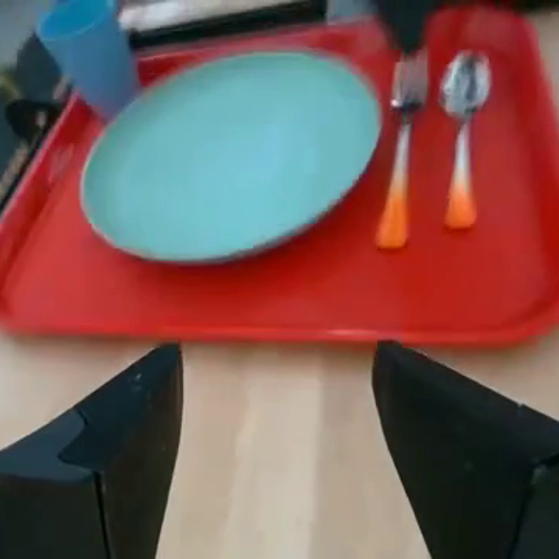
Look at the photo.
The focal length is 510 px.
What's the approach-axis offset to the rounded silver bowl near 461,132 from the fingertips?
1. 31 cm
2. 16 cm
1

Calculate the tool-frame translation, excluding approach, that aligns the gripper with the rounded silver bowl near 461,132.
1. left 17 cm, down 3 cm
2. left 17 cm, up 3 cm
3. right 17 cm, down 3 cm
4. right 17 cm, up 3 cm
4

